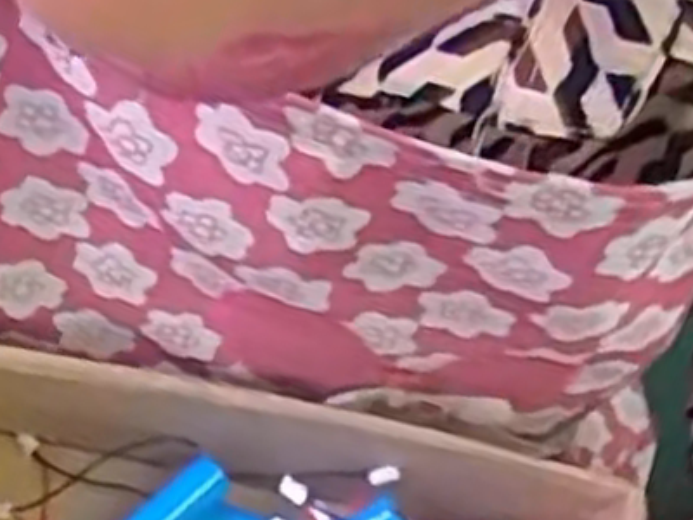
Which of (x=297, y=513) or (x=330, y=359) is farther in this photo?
(x=297, y=513)

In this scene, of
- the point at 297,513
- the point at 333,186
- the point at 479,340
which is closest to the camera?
the point at 333,186

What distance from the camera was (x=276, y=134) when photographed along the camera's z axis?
0.25 m

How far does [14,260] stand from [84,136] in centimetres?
5.8

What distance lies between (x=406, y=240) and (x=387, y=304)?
3.2 cm

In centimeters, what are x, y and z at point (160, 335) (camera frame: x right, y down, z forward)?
(-5.2, 2.1, 33.4)

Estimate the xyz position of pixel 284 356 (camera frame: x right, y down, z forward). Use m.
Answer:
(-0.017, 0.027, 0.331)

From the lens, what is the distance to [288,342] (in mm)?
325

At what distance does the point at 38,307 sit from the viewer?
0.33 meters

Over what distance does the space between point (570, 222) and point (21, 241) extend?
0.479 feet

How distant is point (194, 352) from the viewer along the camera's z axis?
1.107 ft

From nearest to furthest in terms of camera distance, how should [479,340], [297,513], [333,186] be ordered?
[333,186] < [479,340] < [297,513]

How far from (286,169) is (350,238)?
2.8 centimetres

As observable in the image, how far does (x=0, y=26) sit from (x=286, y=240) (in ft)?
0.26

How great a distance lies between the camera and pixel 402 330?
31.2 cm

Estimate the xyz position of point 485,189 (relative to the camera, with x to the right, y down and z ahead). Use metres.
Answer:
(0.027, -0.014, 0.249)

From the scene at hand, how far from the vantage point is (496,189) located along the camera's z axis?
9.83 inches

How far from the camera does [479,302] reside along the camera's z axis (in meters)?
0.30

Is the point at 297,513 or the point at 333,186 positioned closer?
the point at 333,186

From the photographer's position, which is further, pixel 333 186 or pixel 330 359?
pixel 330 359

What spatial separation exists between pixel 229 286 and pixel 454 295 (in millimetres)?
58

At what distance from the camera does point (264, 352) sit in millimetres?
332

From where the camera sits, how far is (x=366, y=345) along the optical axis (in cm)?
31.8
